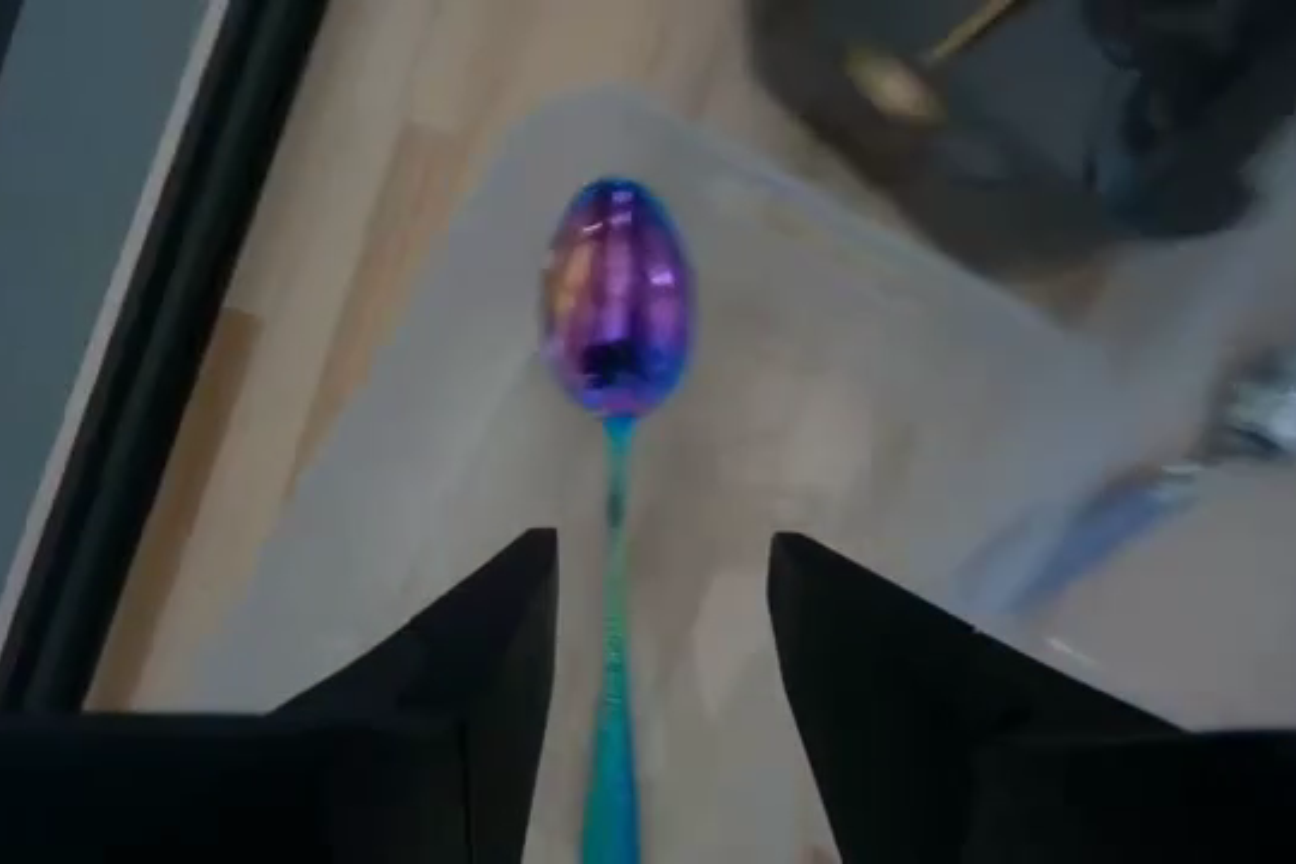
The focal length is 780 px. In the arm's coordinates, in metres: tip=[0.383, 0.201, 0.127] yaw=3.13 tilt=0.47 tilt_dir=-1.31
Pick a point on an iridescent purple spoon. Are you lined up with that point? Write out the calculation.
Iridescent purple spoon: at (615, 310)
Where the gripper would land: (699, 544)
Gap right in the image ≈ -0.020 m
Gap up in the image ≈ 0.060 m
Image right, in the arm's axes = (cos(yaw), sin(yaw)) = (cos(3.13), sin(3.13)) = (-1.000, 0.012)
Image up, in the arm's axes = (-sin(yaw), cos(yaw)) = (-0.012, -1.000)
Move = gap right × image right + gap up × image up = -0.020 × (-1.000, 0.012) + 0.060 × (-0.012, -1.000) = (0.019, -0.060) m
Target = tip + move = (0.383, 0.201) + (0.019, -0.060) = (0.402, 0.141) m
Distance to move = √(0.019² + (-0.060)²) = 0.063 m
Lined up (within 0.02 m)? 0.063 ≥ 0.02, so no
